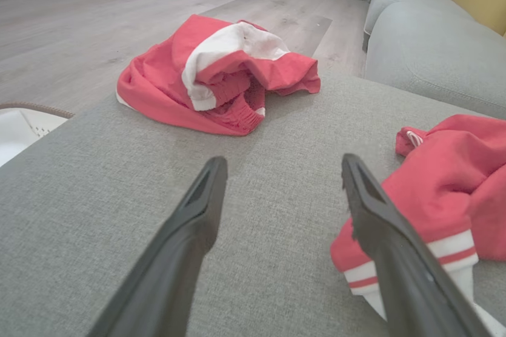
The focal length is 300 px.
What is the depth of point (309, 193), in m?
0.241
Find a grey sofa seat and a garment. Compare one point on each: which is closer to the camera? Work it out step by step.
Grey sofa seat: at (19, 262), depth ≈ 17.2 cm
Garment: at (197, 81), depth ≈ 23.6 cm
Comparison: 17.2 < 23.6
Closer: grey sofa seat
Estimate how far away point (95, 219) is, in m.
0.198
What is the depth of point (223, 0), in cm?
214.4
